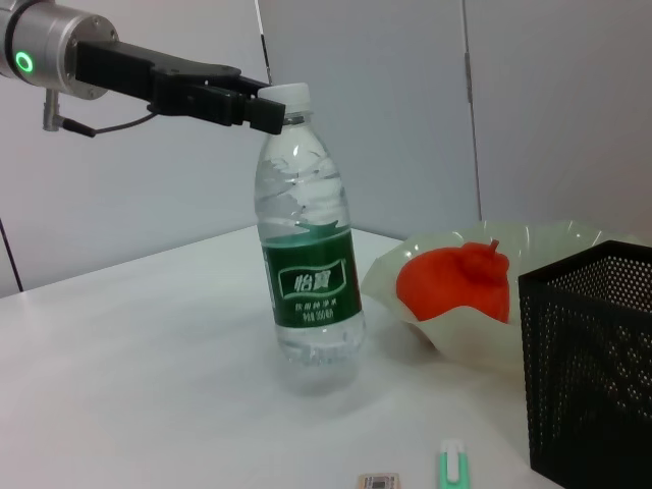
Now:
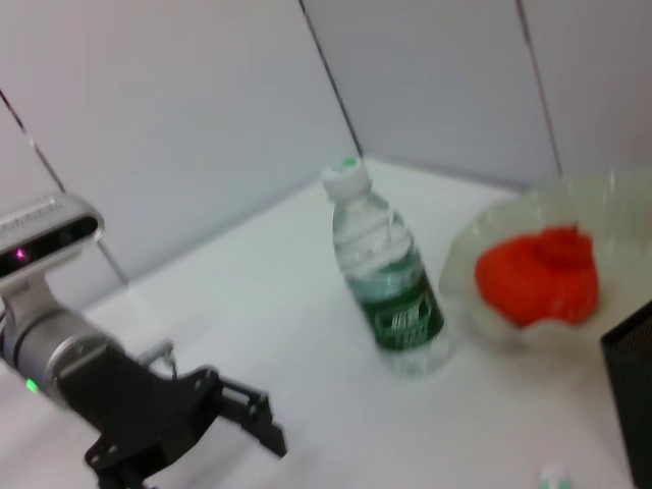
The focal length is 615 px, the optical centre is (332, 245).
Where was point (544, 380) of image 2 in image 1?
[451, 382]
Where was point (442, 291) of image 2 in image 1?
[363, 291]
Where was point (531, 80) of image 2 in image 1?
[465, 138]
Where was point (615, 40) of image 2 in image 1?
[544, 99]
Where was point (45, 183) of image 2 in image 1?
out of view
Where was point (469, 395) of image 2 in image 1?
[375, 390]
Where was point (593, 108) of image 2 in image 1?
[517, 164]
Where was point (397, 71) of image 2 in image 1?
[342, 128]
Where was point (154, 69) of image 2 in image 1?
hidden
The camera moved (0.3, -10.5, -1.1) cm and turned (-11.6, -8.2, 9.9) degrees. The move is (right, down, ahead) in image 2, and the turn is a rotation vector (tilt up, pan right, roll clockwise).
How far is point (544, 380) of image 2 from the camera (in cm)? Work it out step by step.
Match in image 1: (451, 382)
Lens distortion: small
Corrected for the turn = (451, 382) rotated by (11.6, 8.2, -9.9) degrees = (554, 228)
Shift in y = 228 - 380 = -152 px
Pixels from centre = 228 - 245 = -17 px
Depth = (focal length * move down - pixels from centre * move ahead) / shift = (615 * (-10.5) - (-17) * (-1.1)) / (-152) = (-6457.5 - 18.7) / (-152) = -6476.2 / (-152) = 42.6 cm
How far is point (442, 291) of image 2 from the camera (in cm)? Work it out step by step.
Match in image 1: (363, 291)
Lens distortion: small
Corrected for the turn = (363, 291) rotated by (11.6, 8.2, -9.9) degrees = (450, 152)
Shift in y = 152 - 291 = -139 px
Pixels from centre = 152 - 245 = -93 px
Depth = (focal length * move down - pixels from centre * move ahead) / shift = (615 * (-10.5) - (-93) * (-1.1)) / (-139) = (-6457.5 - 102.3) / (-139) = -6559.8 / (-139) = 47.2 cm
